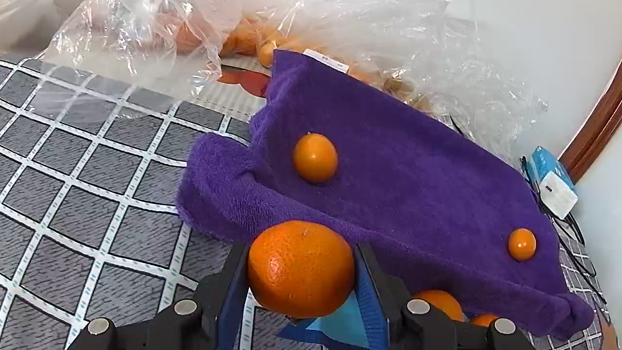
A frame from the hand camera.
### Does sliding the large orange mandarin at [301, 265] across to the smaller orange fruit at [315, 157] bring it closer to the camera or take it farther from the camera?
farther

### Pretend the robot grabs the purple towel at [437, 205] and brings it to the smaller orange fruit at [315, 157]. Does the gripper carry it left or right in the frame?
left

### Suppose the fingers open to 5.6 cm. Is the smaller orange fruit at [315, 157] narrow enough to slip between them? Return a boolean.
true

